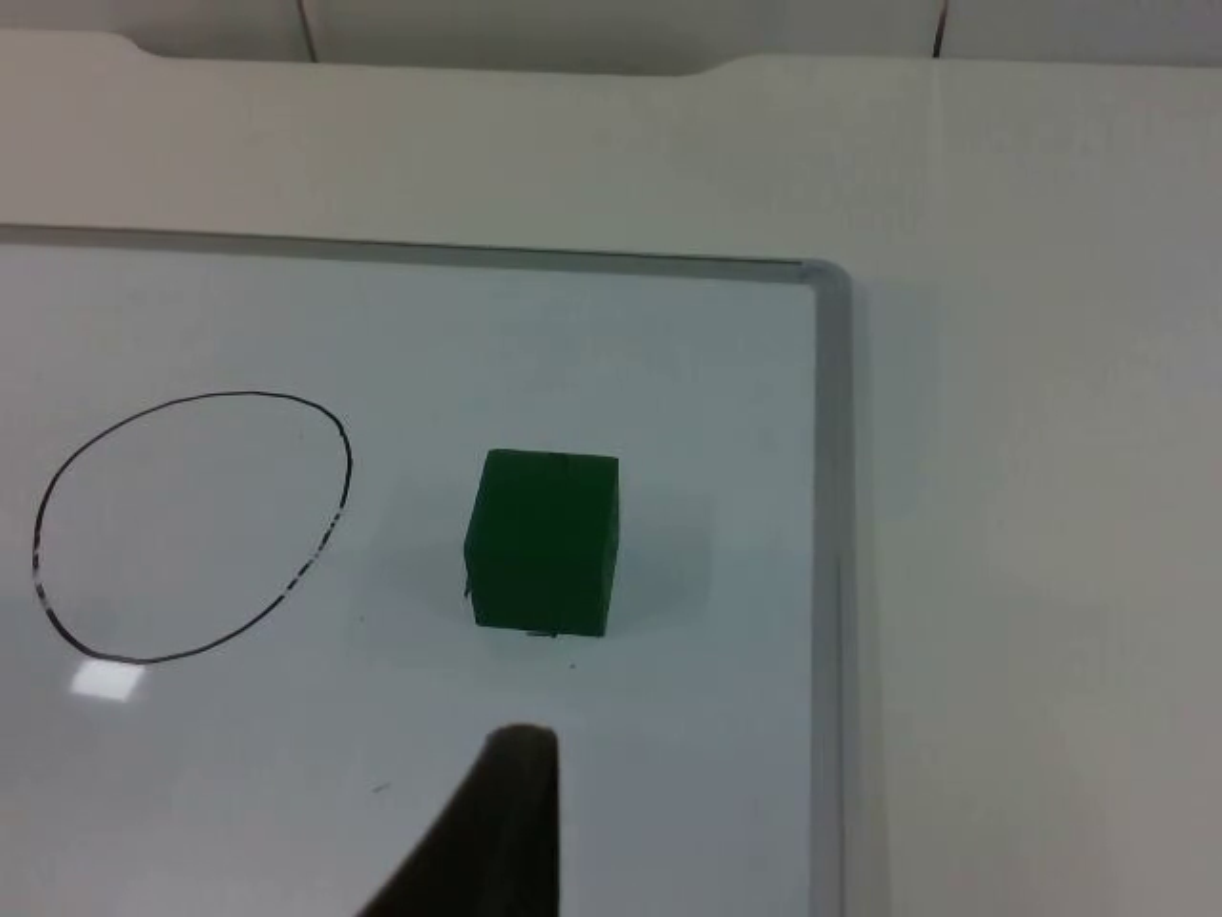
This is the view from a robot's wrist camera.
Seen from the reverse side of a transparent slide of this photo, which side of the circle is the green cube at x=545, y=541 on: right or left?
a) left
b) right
a)
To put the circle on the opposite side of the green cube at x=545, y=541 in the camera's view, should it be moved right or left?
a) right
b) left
a)
